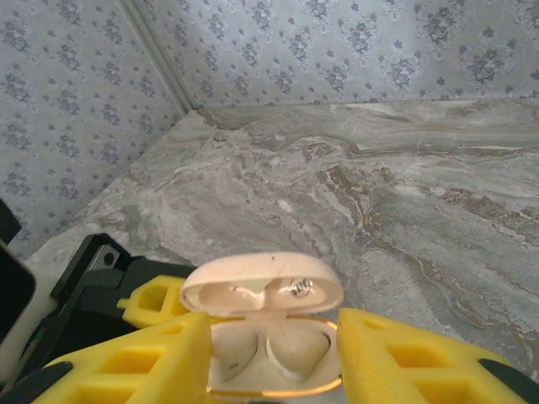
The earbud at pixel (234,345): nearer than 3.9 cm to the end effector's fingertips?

yes

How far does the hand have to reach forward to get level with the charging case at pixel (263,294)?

0.8 cm ahead.

